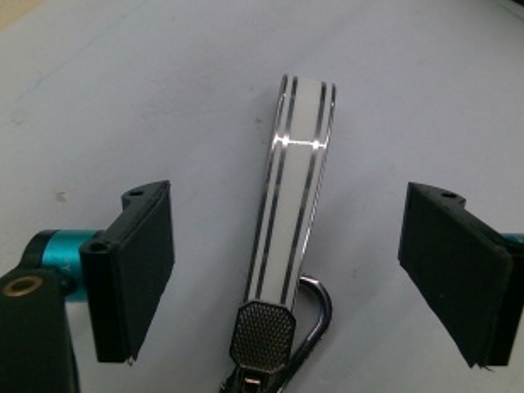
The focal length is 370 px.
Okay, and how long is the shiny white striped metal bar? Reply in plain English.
I make the shiny white striped metal bar about 2.8 inches.
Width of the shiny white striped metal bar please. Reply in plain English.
0.6 inches wide.
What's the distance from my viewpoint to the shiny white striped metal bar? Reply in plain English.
It's roughly 4.7 inches from the lens.
